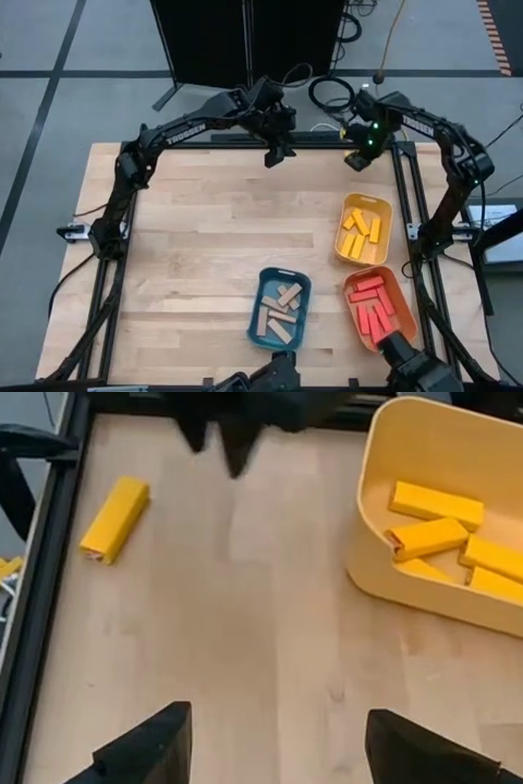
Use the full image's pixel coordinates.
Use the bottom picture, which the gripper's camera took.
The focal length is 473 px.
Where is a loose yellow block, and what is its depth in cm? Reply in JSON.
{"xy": [113, 520], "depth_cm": 35.6}
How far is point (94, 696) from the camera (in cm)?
31.0
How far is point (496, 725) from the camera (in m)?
0.327
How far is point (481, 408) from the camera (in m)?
0.433
